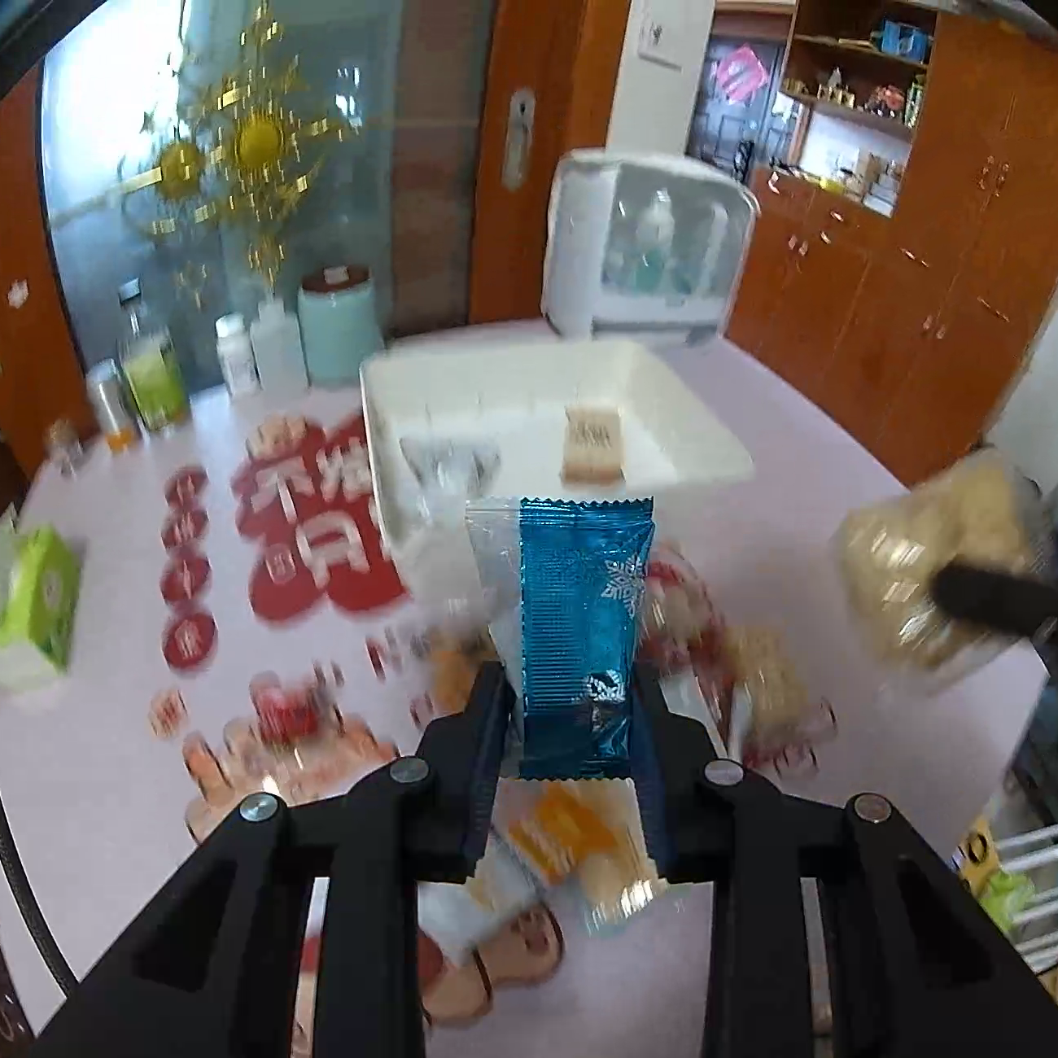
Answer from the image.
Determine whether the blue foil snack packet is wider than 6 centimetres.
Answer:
no
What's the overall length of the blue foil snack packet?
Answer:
around 6.5 centimetres
